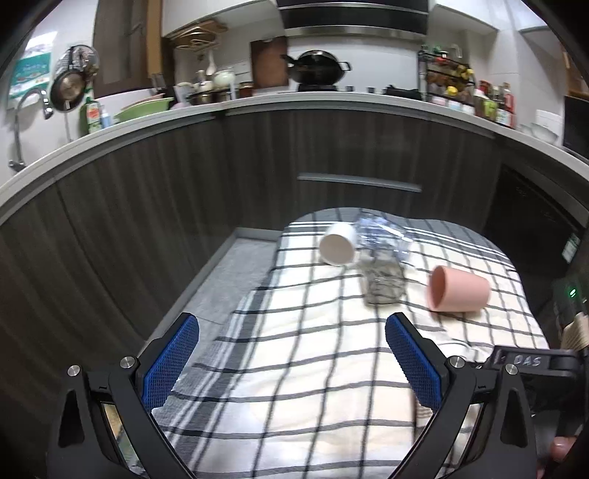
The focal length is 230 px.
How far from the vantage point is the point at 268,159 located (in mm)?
1036

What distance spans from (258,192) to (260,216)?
148 mm

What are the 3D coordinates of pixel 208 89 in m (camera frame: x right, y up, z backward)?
(-0.572, 1.106, -1.194)

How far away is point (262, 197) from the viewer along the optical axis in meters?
1.168

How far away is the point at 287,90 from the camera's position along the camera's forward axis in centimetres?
123.8

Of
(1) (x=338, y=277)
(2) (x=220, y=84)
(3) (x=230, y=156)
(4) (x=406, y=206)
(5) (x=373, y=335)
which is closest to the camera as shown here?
(5) (x=373, y=335)

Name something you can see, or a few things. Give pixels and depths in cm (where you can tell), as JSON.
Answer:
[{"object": "clear glass jar", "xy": [383, 280]}, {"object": "white cup", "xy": [337, 249], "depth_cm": 39.6}, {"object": "pink cup", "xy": [458, 289], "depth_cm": 26.7}, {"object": "cloth", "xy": [295, 369], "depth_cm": 25.8}]

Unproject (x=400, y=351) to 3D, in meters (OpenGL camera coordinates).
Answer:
(0.050, -0.046, -0.088)

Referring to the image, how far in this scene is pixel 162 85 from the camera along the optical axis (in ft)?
3.019

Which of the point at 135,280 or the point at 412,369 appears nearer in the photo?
the point at 412,369

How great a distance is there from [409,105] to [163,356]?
3.357ft

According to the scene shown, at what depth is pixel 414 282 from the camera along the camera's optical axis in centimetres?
36.2

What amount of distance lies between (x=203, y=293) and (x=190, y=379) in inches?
33.67

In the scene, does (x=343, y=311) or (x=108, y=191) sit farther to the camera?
(x=108, y=191)

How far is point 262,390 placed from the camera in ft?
0.765

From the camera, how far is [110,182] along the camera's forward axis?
48.4 cm

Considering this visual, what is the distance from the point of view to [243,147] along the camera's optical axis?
1.025 metres

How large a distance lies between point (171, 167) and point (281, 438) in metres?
0.875
